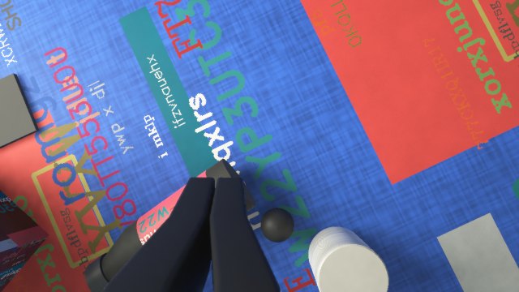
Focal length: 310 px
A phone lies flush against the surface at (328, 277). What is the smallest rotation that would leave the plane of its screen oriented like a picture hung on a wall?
90 deg

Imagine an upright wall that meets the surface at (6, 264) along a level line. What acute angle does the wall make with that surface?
0 deg

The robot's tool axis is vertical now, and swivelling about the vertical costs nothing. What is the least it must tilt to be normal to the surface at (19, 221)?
90 deg

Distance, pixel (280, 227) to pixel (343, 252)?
4.8 centimeters

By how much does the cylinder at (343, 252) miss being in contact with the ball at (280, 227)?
1.9 centimeters

